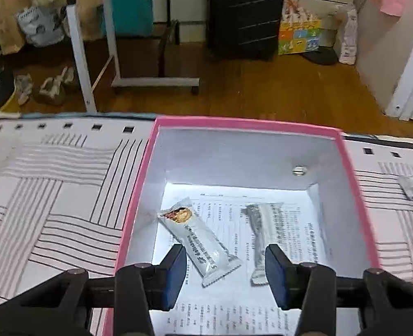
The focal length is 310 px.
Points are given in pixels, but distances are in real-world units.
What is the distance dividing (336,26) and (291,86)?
0.595 m

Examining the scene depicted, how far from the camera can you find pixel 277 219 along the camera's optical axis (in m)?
0.358

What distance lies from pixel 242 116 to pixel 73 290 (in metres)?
1.159

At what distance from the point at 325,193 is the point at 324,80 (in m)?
1.265

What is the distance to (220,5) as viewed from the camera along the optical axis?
4.207 ft

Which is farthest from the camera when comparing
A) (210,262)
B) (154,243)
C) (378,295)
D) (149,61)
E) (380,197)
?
(149,61)

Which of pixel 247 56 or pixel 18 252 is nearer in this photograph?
pixel 18 252

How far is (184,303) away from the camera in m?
0.297

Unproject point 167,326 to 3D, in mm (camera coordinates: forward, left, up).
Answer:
(279, 41, -160)

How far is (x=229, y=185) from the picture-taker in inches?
15.70

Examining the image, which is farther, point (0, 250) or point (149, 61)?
point (149, 61)

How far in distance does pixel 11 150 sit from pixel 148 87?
3.043ft

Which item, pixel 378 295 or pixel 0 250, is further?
pixel 0 250

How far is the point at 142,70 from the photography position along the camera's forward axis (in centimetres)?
134.0

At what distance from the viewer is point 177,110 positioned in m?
1.207

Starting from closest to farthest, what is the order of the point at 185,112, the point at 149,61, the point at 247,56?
the point at 185,112
the point at 149,61
the point at 247,56

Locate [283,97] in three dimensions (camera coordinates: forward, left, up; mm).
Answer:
(1303, -340, 315)

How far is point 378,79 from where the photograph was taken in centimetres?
131.2

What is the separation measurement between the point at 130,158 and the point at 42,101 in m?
1.088

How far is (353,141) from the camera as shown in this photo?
18.85 inches

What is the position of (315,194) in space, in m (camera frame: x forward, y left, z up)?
(0.380, -0.142, -0.034)

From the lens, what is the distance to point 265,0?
49.63 inches

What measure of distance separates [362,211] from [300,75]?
4.378 feet
